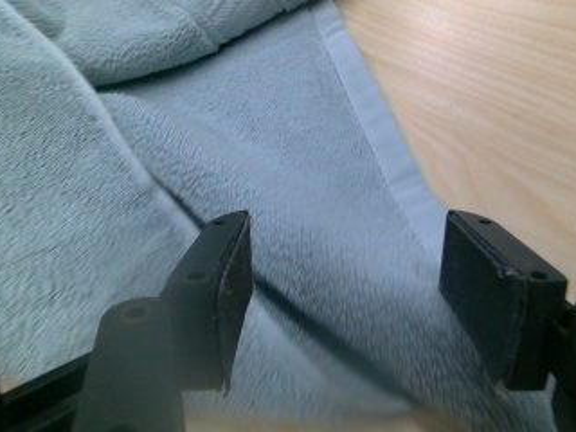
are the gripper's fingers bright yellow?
no, they're black

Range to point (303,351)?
4.8 inches

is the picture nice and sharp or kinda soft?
it's kinda soft and a bit grainy, with some blur toward the bottom.

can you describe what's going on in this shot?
a fuzzy blue-grey cloth is lying loosely folded on a light wood-grain surface. the two dark fingers of a gripper are open over it, one on each side near the bottom of the view.

